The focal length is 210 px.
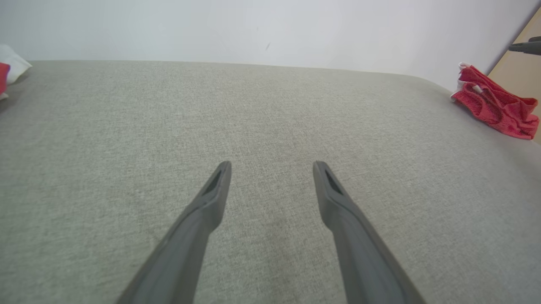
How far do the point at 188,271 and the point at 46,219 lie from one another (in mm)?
102

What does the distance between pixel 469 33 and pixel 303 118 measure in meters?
0.975

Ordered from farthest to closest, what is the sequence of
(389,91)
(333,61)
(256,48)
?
(333,61) > (256,48) > (389,91)

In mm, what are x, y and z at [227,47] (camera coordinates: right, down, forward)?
(-95, -218, 452)

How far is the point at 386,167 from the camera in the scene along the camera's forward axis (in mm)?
189

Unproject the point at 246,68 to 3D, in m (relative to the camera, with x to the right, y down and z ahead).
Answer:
(-0.039, -0.124, 0.327)

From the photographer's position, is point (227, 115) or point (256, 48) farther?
point (256, 48)

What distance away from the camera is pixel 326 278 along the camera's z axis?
0.370 feet

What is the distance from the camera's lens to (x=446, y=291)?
124 mm

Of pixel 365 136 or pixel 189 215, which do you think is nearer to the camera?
pixel 189 215

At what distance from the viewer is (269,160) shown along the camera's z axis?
16.4 centimetres

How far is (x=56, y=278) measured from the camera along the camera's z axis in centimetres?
8.6

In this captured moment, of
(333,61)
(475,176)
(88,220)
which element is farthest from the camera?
(333,61)

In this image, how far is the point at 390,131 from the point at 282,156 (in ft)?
0.488

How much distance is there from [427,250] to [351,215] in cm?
11.8

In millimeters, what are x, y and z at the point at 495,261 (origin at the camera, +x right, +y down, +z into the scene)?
(173, 89, 148)

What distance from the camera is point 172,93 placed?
0.700ft

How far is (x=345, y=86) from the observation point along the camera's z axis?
33.1cm

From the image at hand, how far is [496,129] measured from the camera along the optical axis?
334 mm

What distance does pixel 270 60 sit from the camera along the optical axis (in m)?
0.512

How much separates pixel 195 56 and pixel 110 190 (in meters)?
0.390

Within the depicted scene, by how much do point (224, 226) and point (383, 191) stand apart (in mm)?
129
